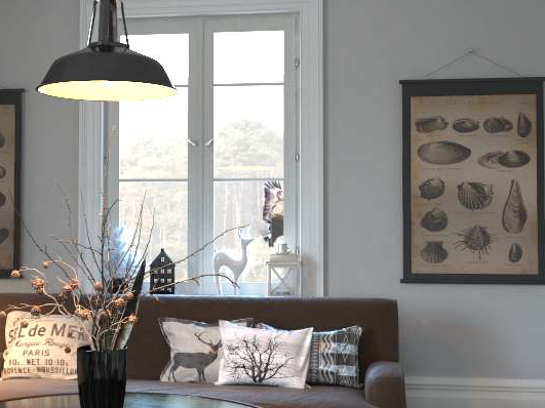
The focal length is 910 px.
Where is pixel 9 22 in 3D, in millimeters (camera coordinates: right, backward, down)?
(-1590, -5402, -1104)

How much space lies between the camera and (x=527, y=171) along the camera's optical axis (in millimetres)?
5078

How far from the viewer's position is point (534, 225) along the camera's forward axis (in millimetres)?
5074

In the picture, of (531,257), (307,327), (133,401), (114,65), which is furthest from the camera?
(531,257)

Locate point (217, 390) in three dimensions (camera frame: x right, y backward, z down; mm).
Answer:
(-253, -4134, 844)

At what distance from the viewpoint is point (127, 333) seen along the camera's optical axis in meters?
3.15

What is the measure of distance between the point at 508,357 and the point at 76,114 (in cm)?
283

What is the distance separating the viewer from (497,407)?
16.6 ft

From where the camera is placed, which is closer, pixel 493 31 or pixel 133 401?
pixel 133 401

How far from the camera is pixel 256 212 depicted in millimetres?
5292

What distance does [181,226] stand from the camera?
533 centimetres

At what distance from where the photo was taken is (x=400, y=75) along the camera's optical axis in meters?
5.19

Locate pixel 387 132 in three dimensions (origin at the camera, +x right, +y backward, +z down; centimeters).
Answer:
(65, -519, -40)

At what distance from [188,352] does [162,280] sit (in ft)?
3.31

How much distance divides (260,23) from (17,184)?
1722 millimetres

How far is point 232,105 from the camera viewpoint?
5318 mm

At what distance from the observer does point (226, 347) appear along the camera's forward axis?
4.35m

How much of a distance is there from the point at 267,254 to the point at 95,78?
2.49 meters

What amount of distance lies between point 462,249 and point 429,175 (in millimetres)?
444

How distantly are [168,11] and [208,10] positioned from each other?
238 mm

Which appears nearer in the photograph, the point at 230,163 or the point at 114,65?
the point at 114,65

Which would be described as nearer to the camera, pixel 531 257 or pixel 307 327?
pixel 307 327

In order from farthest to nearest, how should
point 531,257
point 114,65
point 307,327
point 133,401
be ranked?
point 531,257
point 307,327
point 133,401
point 114,65
